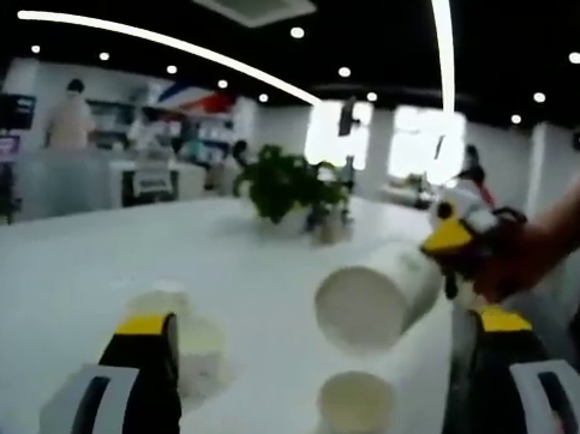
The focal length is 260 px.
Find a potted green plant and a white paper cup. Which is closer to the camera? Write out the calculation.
Potted green plant: pixel (285, 184), depth ≈ 76.7 cm
White paper cup: pixel (354, 399), depth ≈ 17.2 cm
Compare the depths: 17.2 < 76.7
Closer to the camera: white paper cup
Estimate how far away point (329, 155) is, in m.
6.01
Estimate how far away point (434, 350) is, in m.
0.35
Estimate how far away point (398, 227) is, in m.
1.25
